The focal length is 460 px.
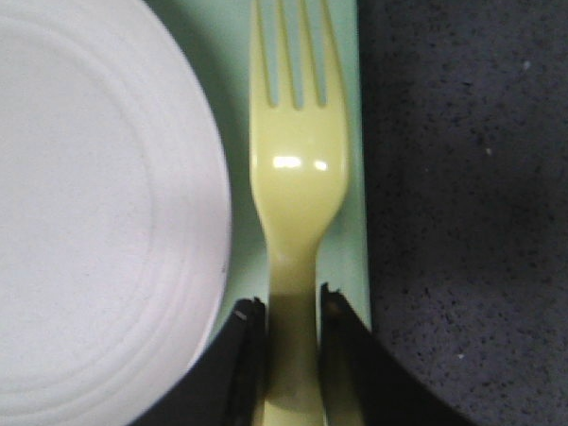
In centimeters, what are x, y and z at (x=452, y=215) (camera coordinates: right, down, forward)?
(7.0, 0.1, 19.5)

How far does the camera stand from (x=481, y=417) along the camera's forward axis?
0.202m

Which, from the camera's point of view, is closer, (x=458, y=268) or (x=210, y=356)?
(x=210, y=356)

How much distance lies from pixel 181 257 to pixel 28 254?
6.8 centimetres

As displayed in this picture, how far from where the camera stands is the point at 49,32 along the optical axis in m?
0.193

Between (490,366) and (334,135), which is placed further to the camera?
(490,366)

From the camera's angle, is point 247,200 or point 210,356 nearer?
point 210,356

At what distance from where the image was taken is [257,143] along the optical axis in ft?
0.422

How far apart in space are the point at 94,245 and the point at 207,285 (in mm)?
58

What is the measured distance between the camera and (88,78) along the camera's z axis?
0.195 meters

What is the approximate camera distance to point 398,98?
0.191 m

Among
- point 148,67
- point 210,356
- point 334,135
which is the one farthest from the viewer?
point 148,67

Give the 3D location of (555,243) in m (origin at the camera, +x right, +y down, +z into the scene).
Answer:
(0.111, 0.012, 0.193)

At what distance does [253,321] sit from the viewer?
0.325 ft

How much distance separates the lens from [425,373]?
0.202 meters

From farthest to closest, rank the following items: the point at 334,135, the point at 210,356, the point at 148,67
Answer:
1. the point at 148,67
2. the point at 334,135
3. the point at 210,356

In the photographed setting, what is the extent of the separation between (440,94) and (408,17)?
34mm

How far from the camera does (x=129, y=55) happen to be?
0.190m

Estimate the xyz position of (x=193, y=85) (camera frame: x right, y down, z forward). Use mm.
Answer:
(-33, -47, 170)

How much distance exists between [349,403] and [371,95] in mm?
143

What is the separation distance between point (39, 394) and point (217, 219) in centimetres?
11.8

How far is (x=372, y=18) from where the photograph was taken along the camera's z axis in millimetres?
189
